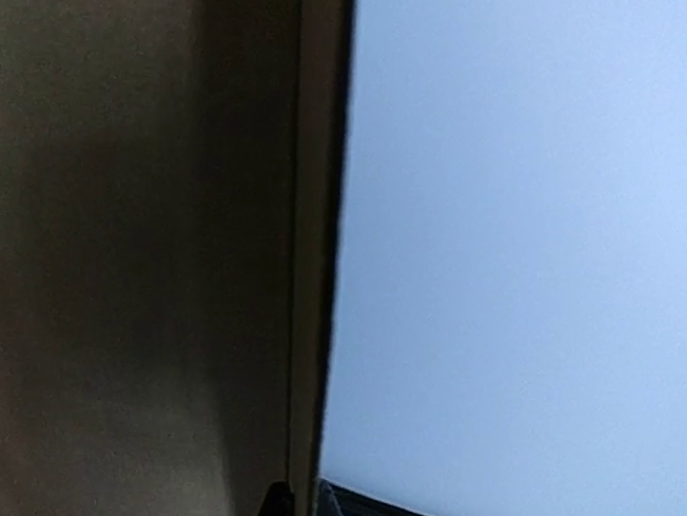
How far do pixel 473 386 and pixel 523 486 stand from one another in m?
0.173

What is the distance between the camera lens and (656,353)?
1.412 ft

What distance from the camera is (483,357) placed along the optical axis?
502 millimetres

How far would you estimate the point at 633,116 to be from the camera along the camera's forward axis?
14.26 inches

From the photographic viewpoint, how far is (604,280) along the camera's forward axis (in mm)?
425

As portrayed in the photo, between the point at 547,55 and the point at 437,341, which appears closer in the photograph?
the point at 547,55

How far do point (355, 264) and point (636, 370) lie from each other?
1.059 ft

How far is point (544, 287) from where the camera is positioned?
17.70 inches

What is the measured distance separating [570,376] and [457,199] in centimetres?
22.5

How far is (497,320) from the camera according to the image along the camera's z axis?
1.575 ft

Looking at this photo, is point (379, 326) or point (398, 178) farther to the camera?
point (379, 326)

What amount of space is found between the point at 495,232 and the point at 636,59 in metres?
0.206

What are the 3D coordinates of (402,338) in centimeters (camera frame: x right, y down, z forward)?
(6.5, 8.8, 52.6)

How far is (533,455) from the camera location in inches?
20.75

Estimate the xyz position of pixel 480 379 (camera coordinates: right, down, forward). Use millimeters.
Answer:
(151, 132, 513)

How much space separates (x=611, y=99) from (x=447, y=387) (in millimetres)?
344

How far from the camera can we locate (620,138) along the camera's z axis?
0.374 m

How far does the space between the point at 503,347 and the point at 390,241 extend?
0.163 m

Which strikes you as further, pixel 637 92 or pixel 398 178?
pixel 398 178

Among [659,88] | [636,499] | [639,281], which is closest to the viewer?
[659,88]

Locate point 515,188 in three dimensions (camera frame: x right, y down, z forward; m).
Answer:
(0.157, -0.062, 0.424)

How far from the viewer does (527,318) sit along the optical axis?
468 millimetres

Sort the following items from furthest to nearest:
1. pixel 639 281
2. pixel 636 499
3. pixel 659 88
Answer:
pixel 636 499, pixel 639 281, pixel 659 88
